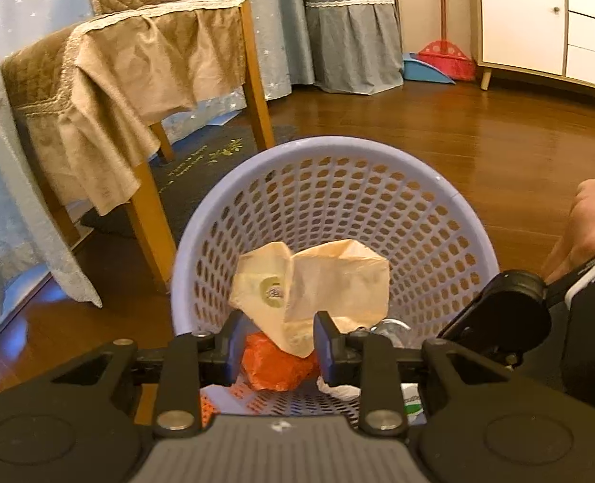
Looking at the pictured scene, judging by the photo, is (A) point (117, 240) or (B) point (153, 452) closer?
(B) point (153, 452)

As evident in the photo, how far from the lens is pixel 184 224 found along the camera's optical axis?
701 mm

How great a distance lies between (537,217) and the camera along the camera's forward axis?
1.929ft

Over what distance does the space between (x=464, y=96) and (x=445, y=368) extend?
1.374 metres

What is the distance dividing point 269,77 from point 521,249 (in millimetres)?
1024

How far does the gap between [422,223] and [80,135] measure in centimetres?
37.2

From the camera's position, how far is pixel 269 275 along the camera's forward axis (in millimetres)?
272

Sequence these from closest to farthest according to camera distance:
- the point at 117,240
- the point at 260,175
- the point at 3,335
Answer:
the point at 260,175
the point at 3,335
the point at 117,240

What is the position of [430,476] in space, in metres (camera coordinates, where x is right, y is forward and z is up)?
(0.022, 0.046, -0.038)

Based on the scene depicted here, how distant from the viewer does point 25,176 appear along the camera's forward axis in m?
0.331

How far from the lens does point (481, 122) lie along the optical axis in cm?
97.1

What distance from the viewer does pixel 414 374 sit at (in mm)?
93

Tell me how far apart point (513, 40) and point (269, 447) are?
1536 millimetres

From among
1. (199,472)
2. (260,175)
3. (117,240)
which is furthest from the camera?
(117,240)

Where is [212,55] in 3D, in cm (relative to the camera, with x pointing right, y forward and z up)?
(-12.5, 47.3, 28.0)

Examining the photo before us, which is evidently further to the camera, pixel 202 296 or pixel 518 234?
pixel 518 234

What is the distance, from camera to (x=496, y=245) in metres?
0.547

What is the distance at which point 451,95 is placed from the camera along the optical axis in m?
1.195

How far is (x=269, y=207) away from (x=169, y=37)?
293 millimetres

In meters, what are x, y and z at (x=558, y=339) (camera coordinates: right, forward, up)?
(0.134, 0.141, -0.051)

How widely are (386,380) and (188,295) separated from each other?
17.3 cm

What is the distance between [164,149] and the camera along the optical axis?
916mm

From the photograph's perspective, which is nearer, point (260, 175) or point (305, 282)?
point (305, 282)
